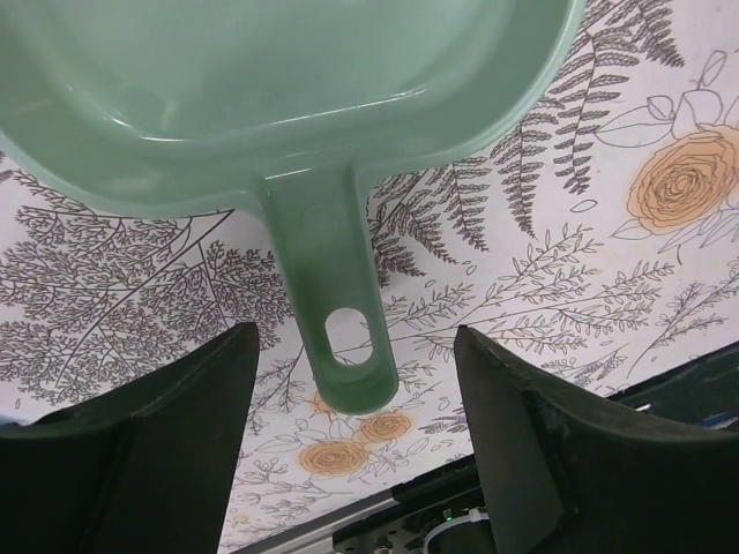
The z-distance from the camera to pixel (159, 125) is 13.2 cm.
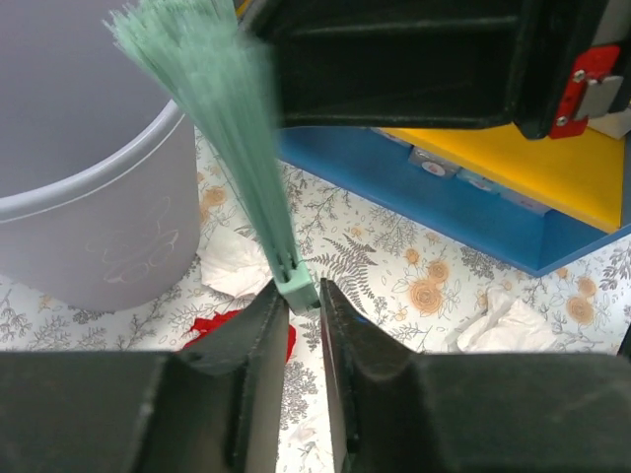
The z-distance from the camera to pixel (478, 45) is 9.2 cm.
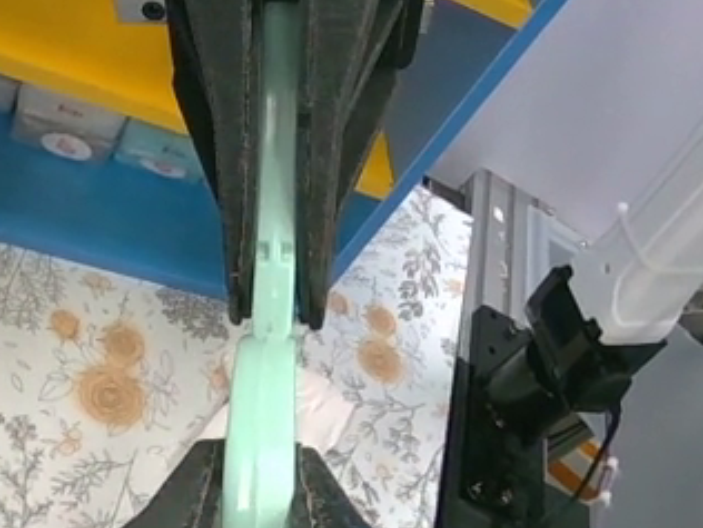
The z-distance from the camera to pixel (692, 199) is 50.3 cm.
